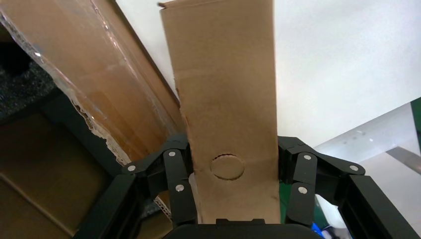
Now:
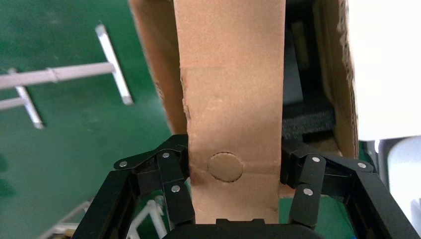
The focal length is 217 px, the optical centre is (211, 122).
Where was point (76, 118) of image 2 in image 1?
out of view
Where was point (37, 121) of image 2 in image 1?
out of view
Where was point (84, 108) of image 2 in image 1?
out of view
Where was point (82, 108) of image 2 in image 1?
out of view
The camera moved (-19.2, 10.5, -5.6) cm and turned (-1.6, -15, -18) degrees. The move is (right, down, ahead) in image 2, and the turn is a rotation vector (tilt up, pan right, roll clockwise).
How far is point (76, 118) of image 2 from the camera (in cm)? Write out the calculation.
Match in image 1: out of view, so can't triangulate
Depth ≈ 172.2 cm
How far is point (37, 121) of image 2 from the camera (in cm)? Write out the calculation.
Match in image 1: out of view, so can't triangulate
Depth ≈ 185.8 cm
